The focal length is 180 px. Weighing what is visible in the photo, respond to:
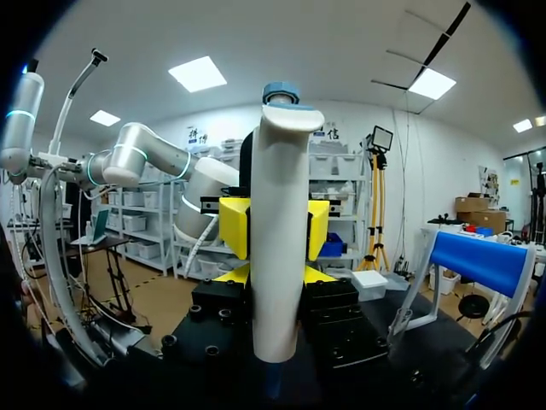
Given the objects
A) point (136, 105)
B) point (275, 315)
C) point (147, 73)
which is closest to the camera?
point (275, 315)

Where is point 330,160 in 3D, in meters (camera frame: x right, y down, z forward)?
(0.574, -0.423, 1.835)

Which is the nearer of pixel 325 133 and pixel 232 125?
pixel 325 133

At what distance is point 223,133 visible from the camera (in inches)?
100.94

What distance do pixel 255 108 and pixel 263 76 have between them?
26.62 inches

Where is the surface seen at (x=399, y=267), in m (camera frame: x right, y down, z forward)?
(1.817, 1.005, 2.068)

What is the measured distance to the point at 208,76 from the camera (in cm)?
172.9

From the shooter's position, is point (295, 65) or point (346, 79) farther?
point (346, 79)

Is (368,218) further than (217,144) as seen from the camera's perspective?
No

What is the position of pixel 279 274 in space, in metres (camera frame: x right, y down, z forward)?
(0.001, 0.031, 0.069)

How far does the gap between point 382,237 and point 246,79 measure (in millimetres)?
2815

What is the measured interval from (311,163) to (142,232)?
2.774 m

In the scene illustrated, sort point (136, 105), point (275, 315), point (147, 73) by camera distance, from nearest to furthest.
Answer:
point (275, 315)
point (147, 73)
point (136, 105)

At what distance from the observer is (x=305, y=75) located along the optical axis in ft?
5.986

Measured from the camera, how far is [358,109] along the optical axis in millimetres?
2295

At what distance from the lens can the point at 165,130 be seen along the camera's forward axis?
8.943 feet

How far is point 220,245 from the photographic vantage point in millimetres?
2045

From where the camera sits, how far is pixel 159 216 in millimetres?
2045

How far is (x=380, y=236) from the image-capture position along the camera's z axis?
1.798 m

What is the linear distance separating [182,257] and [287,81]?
270.4cm

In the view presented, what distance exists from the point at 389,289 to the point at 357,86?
7.902ft

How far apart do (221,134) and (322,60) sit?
1.806 metres

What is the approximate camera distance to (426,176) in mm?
2115
